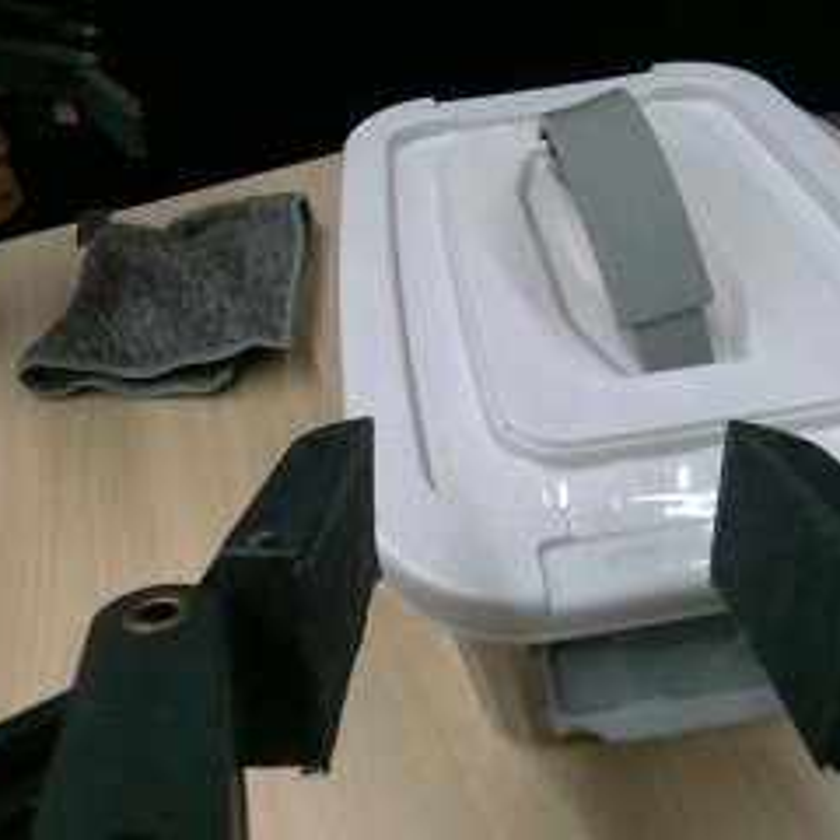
The grey handle appears at a camera distance of 19 centimeters.
Taking its longest dimension, the grey handle measures about 8 centimeters.
Measured point to point, the grey latch at (659,673) and the grey handle at (631,194) are 11 centimeters apart.
